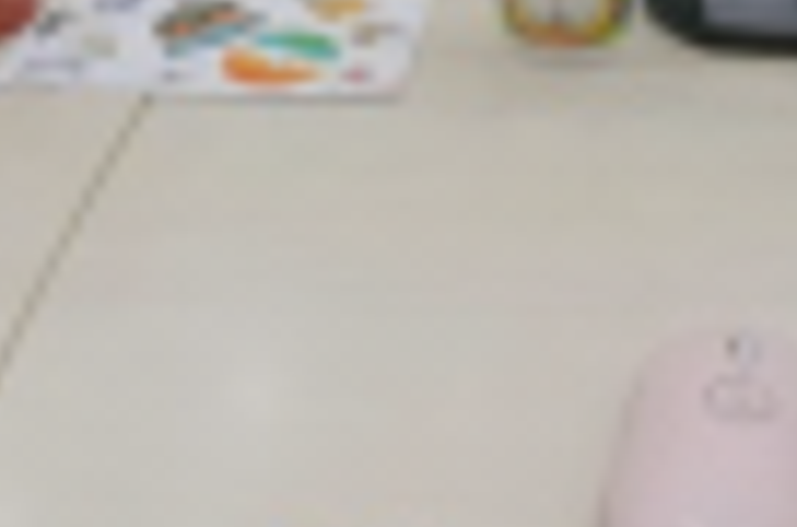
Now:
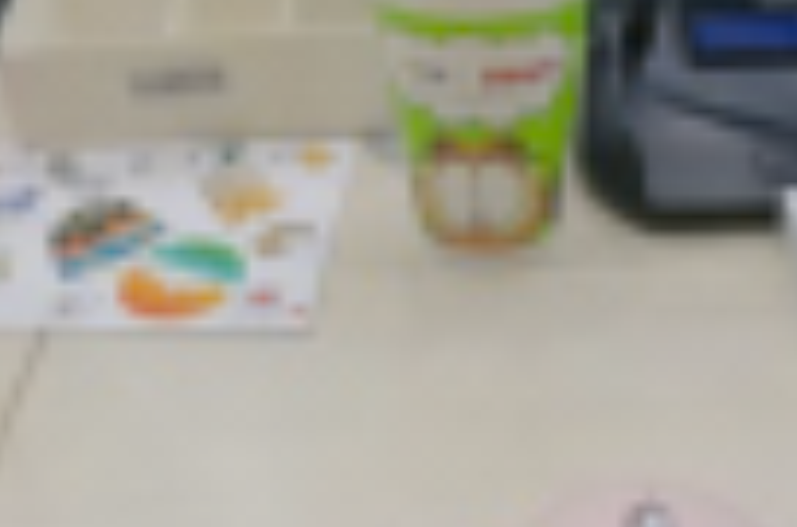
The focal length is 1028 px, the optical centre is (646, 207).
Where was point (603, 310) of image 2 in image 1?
[662, 102]
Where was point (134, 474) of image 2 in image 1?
[235, 198]
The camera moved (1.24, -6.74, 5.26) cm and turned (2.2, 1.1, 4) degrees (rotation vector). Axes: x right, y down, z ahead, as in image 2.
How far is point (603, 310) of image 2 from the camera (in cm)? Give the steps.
In image 1: (662, 102)
Lens distortion: small
With the camera's turn undone = (662, 102) rotated by (-2.2, -1.1, -4) degrees = (636, 142)
Disparity in y = 142 - 310 = -168 px
Pixels from centre = 142 - 207 = -65 px
Depth = (focal length * move down - pixels from centre * move ahead) / disparity = (1028 * (-6.74) - (-65) * 5.26) / (-168) = (-6928.72 - (-341.9)) / (-168) = -6586.82 / (-168) = 39.2 cm
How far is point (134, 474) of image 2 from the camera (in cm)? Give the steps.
In image 1: (235, 198)
Lens distortion: too large to triangulate
Depth by eye ≈ 30.4 cm
